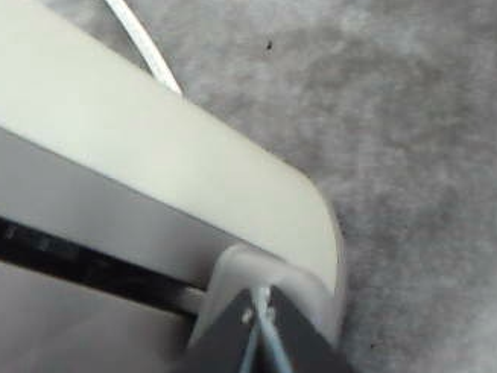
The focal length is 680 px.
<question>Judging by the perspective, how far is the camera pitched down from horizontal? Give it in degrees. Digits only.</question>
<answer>45</answer>
